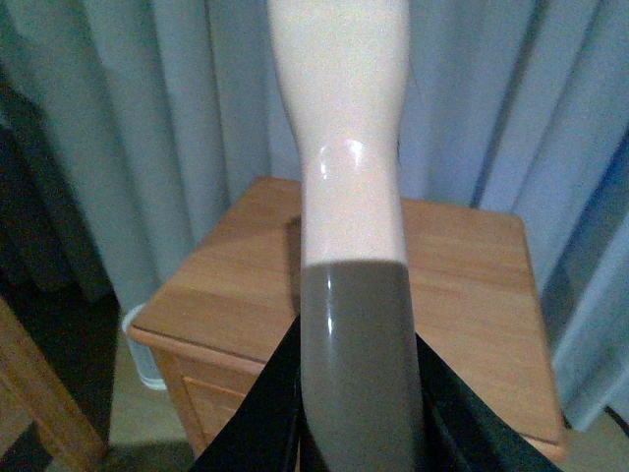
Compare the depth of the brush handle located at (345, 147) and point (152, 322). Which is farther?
Point (152, 322).
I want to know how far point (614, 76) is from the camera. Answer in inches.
17.5 inches.
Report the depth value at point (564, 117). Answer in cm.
50.1 centimetres.
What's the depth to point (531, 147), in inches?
21.8 inches.
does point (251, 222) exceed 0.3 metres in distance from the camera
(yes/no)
Yes.
